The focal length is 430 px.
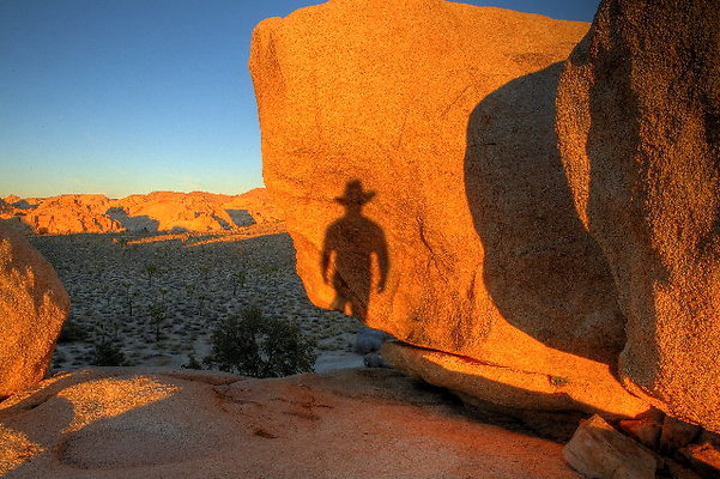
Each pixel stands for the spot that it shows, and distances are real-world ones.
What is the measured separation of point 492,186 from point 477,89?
1.20 meters

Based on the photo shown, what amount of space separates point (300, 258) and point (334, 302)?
92cm

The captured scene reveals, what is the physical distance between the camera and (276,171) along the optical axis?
5.96m

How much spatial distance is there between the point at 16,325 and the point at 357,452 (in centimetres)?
439

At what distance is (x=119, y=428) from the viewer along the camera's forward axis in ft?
12.9

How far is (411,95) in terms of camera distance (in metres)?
5.07

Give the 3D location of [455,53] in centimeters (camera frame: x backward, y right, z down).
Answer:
(-518, 117, -227)

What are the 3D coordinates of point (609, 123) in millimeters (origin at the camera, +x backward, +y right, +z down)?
(-2732, 1597, -741)

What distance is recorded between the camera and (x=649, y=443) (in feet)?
12.5

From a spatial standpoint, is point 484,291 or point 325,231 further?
point 325,231

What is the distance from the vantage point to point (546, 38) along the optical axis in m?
5.58

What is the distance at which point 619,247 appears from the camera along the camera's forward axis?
2.90 m

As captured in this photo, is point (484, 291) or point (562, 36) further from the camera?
point (562, 36)

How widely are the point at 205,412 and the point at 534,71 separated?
5257 mm

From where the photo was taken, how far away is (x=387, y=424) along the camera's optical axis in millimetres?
4238

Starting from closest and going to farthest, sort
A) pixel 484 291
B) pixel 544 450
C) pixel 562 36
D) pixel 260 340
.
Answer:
1. pixel 544 450
2. pixel 484 291
3. pixel 562 36
4. pixel 260 340

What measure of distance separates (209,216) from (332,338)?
47039 millimetres

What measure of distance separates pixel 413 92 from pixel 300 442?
396cm

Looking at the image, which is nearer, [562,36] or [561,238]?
[561,238]

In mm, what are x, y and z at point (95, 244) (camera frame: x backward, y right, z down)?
(-29516, -18331, 373)

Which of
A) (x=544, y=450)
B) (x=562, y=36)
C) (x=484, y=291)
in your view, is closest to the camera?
(x=544, y=450)

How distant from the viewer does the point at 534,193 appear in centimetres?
443

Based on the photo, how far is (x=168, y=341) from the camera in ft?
35.2
